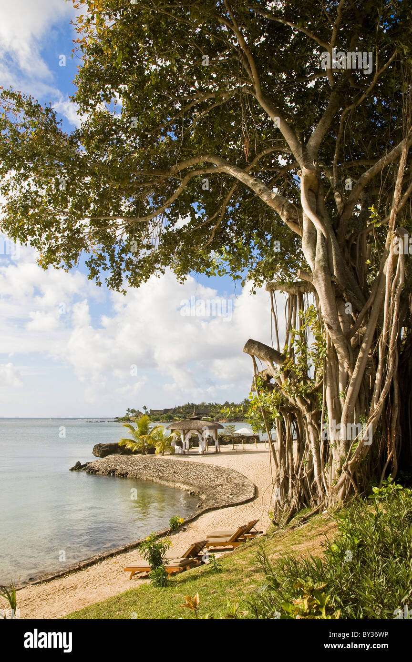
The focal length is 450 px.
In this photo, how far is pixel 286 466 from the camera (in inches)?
344

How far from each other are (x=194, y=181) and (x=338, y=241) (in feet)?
14.3

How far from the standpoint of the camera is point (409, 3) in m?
6.57

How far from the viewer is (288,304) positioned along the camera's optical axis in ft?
30.0

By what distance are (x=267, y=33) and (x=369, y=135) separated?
268 centimetres

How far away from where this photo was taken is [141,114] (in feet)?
27.0

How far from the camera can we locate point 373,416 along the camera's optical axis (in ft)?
19.8

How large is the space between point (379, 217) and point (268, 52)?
13.8ft

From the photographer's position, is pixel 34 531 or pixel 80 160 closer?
pixel 80 160

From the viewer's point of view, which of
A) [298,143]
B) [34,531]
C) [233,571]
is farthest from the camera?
[34,531]

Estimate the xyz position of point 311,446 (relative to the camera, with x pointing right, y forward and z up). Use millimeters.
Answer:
(1811, 7734, -1992)

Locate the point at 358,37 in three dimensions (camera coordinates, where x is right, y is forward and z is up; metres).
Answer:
(2.60, 7.64, 4.99)

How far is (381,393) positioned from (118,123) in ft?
22.0

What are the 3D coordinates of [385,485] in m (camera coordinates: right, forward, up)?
(2.30, 5.76, -1.98)

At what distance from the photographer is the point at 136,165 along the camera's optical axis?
27.7 feet

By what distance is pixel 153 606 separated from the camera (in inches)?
216

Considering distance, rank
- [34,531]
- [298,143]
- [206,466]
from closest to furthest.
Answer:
[298,143] → [34,531] → [206,466]

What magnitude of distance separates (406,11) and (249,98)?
3291mm

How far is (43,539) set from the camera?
14.2 metres

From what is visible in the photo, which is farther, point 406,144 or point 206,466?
point 206,466

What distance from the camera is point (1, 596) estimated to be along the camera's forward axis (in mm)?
9039

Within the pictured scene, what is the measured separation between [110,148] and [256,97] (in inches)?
109

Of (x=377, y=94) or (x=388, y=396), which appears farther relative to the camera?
(x=377, y=94)
